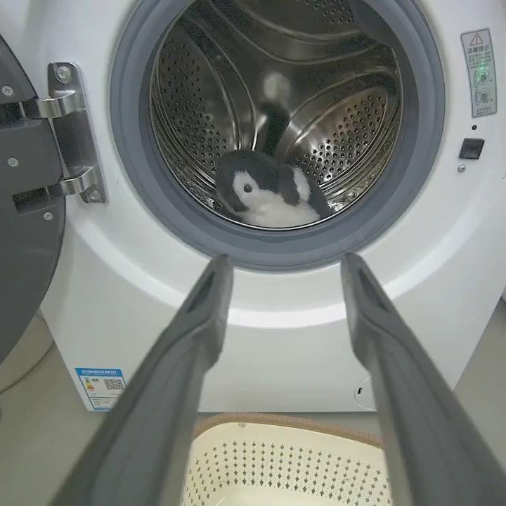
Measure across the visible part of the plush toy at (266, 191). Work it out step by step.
Actual span ≈ 18.5 cm
Edges: (215, 179), (330, 207)
Apparent span = √((330 − 215)² + (207 − 179)²) = 118 px
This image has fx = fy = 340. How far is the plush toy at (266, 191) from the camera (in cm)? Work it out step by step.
Depth = focal length × actual span / apparent span = 340 × 18.5 / 118 = 53.3 cm
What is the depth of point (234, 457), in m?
0.468
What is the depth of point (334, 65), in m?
0.638
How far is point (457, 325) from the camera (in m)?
0.481
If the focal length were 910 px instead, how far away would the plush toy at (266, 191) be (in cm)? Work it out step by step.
Depth = focal length × actual span / apparent span = 910 × 18.5 / 118 = 142.7 cm
